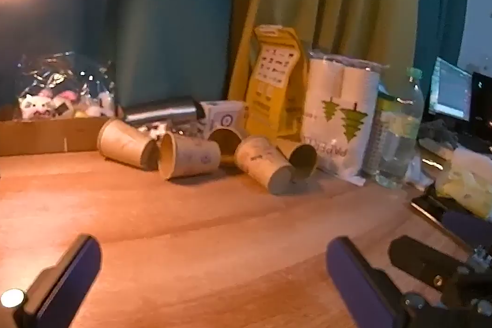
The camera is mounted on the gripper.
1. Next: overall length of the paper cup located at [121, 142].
10.7 centimetres
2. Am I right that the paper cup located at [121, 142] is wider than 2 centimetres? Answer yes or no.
yes
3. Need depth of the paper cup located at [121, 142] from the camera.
44.6 centimetres
